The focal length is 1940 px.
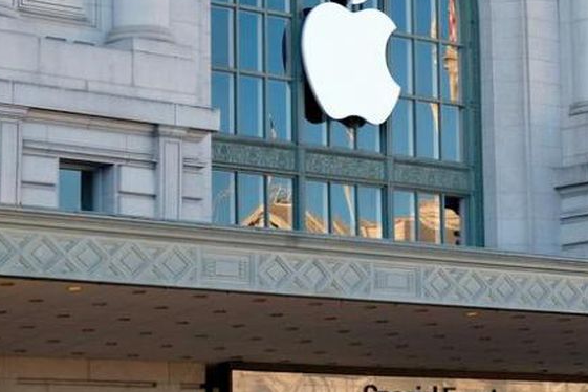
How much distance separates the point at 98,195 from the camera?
108ft

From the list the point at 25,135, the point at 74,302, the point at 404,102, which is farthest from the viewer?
the point at 404,102

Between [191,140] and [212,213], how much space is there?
5.73ft

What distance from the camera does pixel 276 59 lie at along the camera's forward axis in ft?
120

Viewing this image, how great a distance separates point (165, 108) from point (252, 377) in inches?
201

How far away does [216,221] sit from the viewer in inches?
1377

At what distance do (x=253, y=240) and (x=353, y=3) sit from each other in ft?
36.5

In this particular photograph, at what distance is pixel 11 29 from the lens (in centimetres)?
3181

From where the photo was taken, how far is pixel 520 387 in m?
38.2

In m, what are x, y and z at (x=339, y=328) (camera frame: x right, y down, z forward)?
(0.72, 2.12, 31.10)

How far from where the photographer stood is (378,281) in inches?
1125

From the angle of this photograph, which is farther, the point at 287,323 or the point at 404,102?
the point at 404,102

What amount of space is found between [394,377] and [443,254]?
290 inches

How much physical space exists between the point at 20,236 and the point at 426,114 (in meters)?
15.4

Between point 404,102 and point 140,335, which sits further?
point 404,102

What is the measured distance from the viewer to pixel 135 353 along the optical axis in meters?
32.4

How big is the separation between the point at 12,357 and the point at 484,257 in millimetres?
7957

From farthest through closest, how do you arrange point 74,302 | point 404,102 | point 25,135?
1. point 404,102
2. point 25,135
3. point 74,302

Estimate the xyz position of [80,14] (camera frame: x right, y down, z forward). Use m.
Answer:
(-3.64, -3.10, 33.17)

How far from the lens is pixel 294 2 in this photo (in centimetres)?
3683

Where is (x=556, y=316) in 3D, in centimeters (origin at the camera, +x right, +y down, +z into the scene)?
(421, 193, 3116)

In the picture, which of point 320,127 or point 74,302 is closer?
point 74,302

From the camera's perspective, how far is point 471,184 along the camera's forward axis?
3919 centimetres
